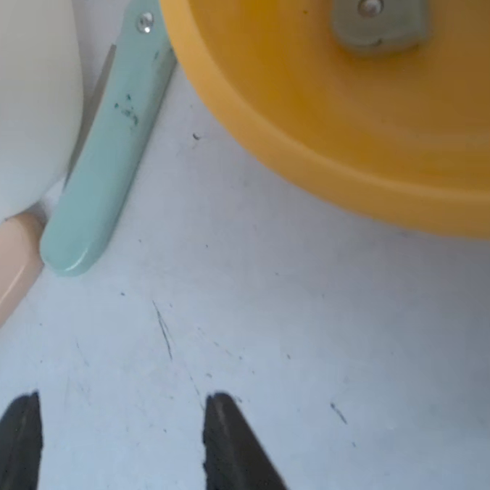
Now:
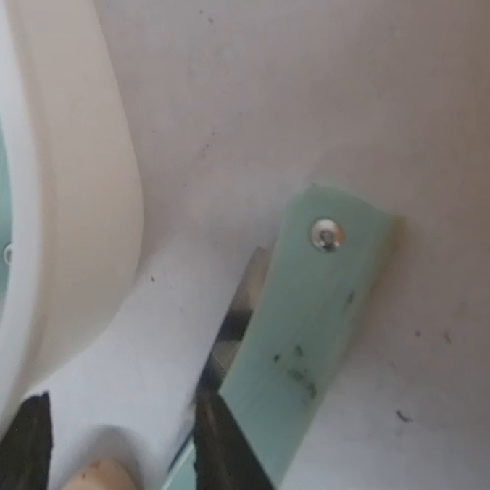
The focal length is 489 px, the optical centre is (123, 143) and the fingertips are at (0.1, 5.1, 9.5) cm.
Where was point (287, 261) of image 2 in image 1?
[124, 44]
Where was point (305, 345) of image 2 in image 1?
[131, 92]
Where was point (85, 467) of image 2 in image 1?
[10, 218]
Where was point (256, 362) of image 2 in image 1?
[106, 111]
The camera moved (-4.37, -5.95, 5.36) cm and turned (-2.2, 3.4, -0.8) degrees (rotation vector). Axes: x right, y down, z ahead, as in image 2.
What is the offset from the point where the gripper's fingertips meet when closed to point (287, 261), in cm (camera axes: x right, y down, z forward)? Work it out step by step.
Same point in image 1: (124, 44)
Lens distortion: small, but non-square pixels can throw off triangulation
Depth ≈ 10.8 cm
Right of the camera ≈ 3.6 cm
Down from the camera ≈ 2.4 cm
From the fingertips = (right, down, depth) - fingertips = (3.6, 2.4, 10.8) - (0.1, 5.1, 9.5) = (3.5, -2.7, 1.3) cm
Between the fingers? no
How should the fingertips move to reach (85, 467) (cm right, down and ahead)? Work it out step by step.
Same point in image 1: (10, 218)
Lens distortion: small
Corrected for the turn = (10, 218) rotated by (2.2, -3.4, 0.8) degrees = (-21, 198)
Shift in y = 198 - 467 = -269 px
Pixels from centre = 198 - 143 = 55 px
Depth = (focal length · move down - pixels from centre · move ahead) / shift = (489 · (-5.95) - 55 · 5.36) / (-269) = (-2909.55 - 294.8) / (-269) = -3204.35 / (-269) = 11.9 cm
Right of the camera ≈ -0.9 cm
Down from the camera ≈ 7.4 cm
From the fingertips = (right, down, depth) - fingertips = (-0.9, 7.4, 11.9) - (0.1, 5.1, 9.5) = (-1.0, 2.3, 2.4) cm
Between the fingers? no
